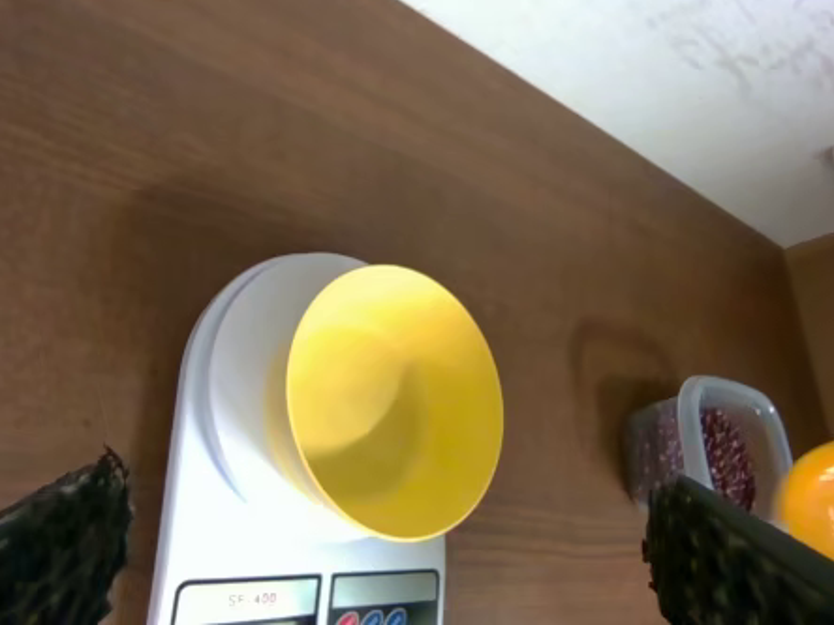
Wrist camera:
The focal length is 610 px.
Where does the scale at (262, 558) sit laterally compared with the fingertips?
2.4 inches left to line up with the scale at (262, 558).
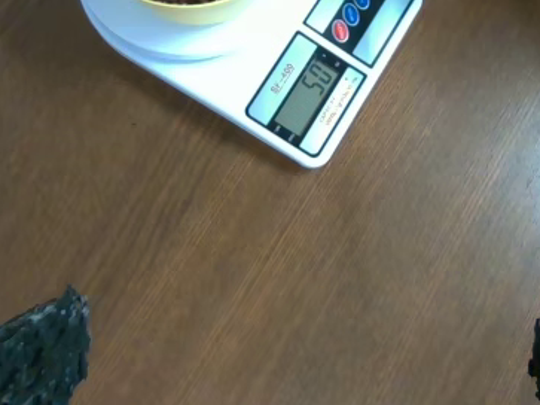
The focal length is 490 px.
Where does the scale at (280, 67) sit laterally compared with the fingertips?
1.0 inches left to line up with the scale at (280, 67).
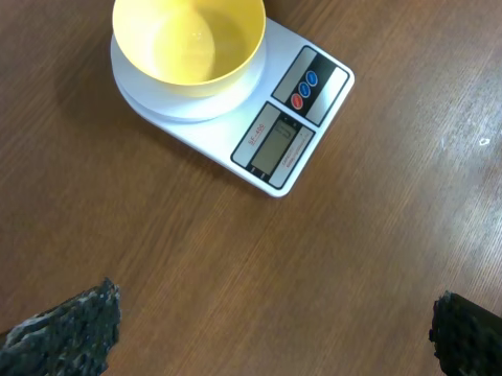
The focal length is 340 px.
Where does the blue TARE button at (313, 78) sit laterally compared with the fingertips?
1.2 inches right to line up with the blue TARE button at (313, 78).
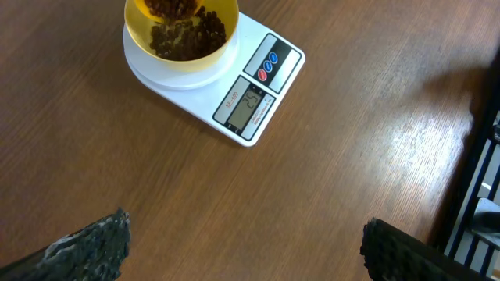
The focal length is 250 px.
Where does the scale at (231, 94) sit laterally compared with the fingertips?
0.9 inches left to line up with the scale at (231, 94).
